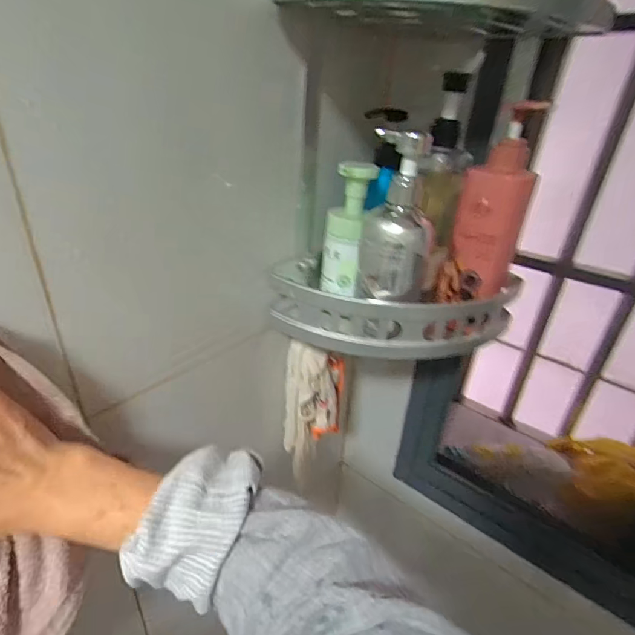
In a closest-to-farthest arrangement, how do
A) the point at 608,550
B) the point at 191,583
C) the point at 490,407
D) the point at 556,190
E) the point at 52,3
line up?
the point at 191,583 < the point at 52,3 < the point at 608,550 < the point at 556,190 < the point at 490,407

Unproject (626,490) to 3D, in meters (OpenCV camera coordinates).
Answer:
(0.482, 0.271, 0.630)

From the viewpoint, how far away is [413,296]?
1.375 ft

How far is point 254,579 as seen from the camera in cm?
24.5

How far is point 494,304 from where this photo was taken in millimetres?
429

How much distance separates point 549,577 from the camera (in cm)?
61.6

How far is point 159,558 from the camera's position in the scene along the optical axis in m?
0.245

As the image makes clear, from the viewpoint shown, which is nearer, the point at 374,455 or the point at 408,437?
the point at 408,437

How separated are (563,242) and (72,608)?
0.802 m

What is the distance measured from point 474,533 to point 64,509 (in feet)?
2.157

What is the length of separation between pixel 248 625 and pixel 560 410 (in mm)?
761

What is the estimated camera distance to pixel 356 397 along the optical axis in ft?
2.427

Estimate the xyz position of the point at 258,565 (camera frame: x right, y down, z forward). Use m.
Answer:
(-0.036, 0.152, 0.248)

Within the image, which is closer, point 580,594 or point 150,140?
point 150,140

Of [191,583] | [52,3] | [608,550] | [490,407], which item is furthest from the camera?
[490,407]

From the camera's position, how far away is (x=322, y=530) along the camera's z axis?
0.874 feet

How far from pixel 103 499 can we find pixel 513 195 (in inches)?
16.49

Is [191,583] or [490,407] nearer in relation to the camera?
[191,583]

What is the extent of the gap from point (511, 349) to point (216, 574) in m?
0.756

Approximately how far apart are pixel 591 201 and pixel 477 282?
1.164ft

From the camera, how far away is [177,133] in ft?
1.603

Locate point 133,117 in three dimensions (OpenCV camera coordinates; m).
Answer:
(-0.215, -0.235, 0.472)

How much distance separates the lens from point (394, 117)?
448mm
